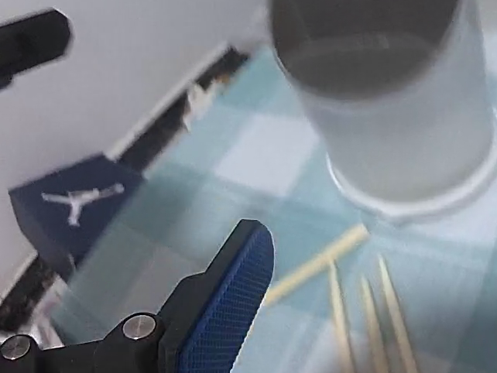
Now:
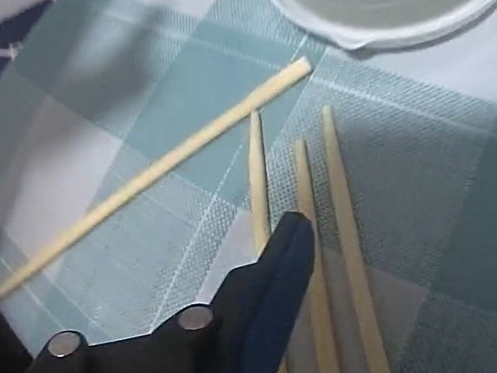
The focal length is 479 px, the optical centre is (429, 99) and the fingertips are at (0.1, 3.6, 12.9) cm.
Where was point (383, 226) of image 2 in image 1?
[422, 327]
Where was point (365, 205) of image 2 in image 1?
[410, 316]
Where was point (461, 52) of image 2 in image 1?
[466, 218]
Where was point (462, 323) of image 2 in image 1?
out of view
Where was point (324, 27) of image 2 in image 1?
[374, 204]
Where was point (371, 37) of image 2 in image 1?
[407, 211]
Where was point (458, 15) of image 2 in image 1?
[464, 192]
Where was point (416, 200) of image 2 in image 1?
[442, 311]
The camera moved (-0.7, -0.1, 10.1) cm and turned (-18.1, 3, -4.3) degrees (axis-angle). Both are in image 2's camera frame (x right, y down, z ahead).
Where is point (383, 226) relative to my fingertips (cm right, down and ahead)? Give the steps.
Match in image 1: (422, 327)
Lens distortion: too large to triangulate
Depth by eye ≈ 15.5 cm
Right of the camera = (x − centre x) × depth / focal length = (383 − 429) × 15.5 / 479 = -1.5 cm
Down from the camera = (y − centre y) × depth / focal length = (226 − 99) × 15.5 / 479 = 4.1 cm
Offset = (right, down, depth) − fingertips = (-1.5, 4.1, 15.5) − (0.1, 3.6, 12.9) = (-1.6, 0.5, 2.6) cm
Between the fingers? no
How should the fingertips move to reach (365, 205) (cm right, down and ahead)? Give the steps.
Match in image 1: (410, 316)
Lens distortion: too large to triangulate
Depth by eye ≈ 15.9 cm
Right of the camera = (x − centre x) × depth / focal length = (365 − 429) × 15.9 / 479 = -2.1 cm
Down from the camera = (y − centre y) × depth / focal length = (205 − 99) × 15.9 / 479 = 3.5 cm
Offset = (right, down, depth) − fingertips = (-2.1, 3.5, 15.9) − (0.1, 3.6, 12.9) = (-2.2, -0.1, 3.0) cm
Between the fingers? no
